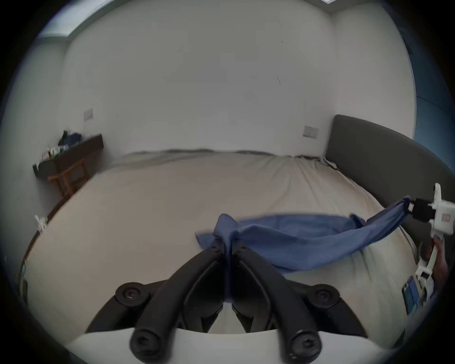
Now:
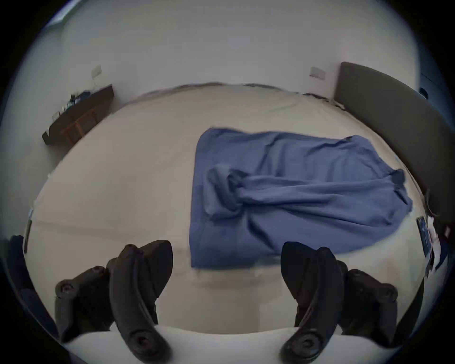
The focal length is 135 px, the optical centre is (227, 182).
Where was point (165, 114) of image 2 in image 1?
[149, 219]
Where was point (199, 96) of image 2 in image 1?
[187, 182]
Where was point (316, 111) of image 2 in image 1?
[310, 191]
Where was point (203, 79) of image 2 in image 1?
[194, 144]
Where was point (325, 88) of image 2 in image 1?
[316, 146]
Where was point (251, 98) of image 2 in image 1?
[241, 186]
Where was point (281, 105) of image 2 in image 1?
[273, 195]
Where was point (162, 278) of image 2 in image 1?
on the gripper
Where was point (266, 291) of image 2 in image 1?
out of view
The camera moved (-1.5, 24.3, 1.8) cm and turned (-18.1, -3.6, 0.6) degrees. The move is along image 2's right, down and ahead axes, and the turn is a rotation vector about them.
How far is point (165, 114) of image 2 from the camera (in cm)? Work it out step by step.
In image 1: (149, 219)
Lens distortion: too large to triangulate
Depth ≈ 42.1 cm
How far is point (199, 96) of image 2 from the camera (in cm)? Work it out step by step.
In image 1: (187, 182)
Lens distortion: too large to triangulate
Depth ≈ 59.5 cm
